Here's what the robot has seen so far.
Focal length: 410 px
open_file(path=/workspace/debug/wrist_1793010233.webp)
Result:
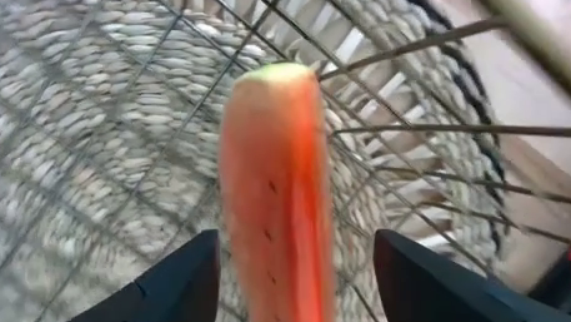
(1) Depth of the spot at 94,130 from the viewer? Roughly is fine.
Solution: 19 cm
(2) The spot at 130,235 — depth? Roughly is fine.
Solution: 20 cm
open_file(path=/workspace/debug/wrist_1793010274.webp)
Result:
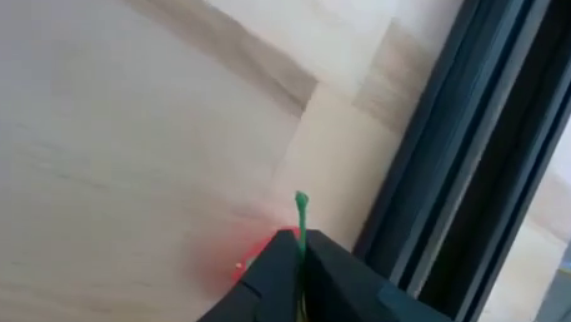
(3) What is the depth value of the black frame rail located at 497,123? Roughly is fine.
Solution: 19 cm
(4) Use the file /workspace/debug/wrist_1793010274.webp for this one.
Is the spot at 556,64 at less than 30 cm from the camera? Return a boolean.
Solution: true
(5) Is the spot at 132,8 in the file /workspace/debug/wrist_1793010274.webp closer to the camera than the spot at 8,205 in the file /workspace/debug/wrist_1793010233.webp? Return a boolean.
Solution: true
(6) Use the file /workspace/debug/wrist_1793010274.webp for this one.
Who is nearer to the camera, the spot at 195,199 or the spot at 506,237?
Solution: the spot at 195,199
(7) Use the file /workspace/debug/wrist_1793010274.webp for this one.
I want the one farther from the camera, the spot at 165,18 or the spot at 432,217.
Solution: the spot at 432,217
